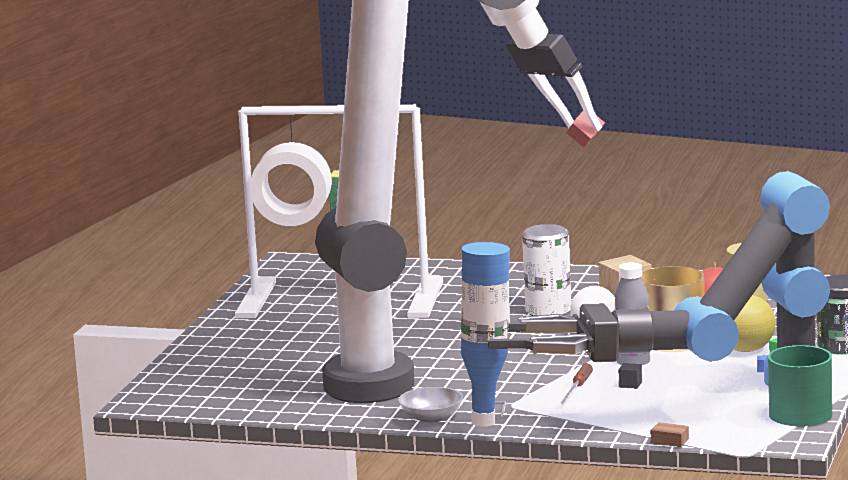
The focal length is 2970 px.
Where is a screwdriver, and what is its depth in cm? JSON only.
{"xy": [579, 379], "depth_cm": 395.9}
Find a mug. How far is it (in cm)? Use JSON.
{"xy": [800, 385], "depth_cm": 377.3}
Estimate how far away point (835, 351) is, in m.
4.028
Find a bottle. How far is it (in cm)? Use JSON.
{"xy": [484, 322], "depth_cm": 373.5}
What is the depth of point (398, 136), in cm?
785.8
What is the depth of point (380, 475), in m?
5.612
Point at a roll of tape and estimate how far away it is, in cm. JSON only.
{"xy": [278, 207], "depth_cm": 429.7}
